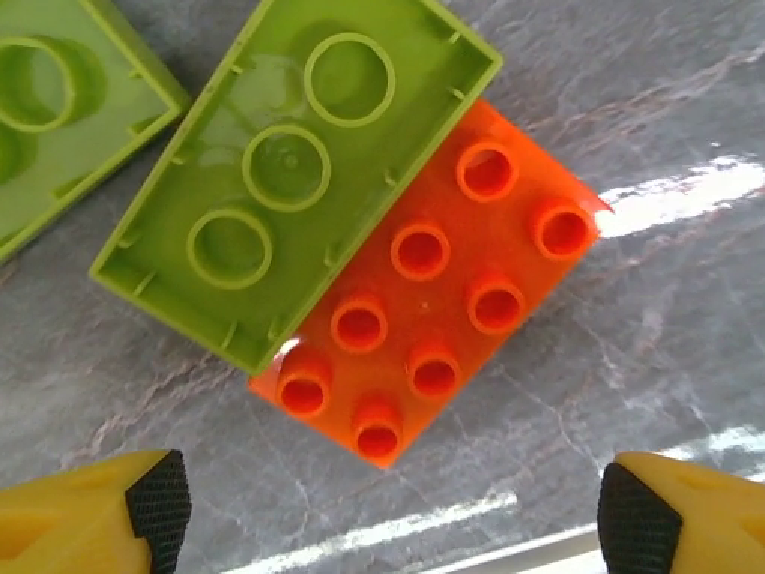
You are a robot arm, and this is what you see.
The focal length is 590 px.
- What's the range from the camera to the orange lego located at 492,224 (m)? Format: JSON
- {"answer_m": 0.094}
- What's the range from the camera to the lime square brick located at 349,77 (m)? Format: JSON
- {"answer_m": 0.086}
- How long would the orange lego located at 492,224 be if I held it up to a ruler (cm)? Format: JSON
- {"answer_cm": 6.2}
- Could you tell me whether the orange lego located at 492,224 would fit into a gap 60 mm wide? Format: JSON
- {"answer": true}
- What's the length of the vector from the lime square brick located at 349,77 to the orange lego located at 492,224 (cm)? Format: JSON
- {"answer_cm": 3.2}
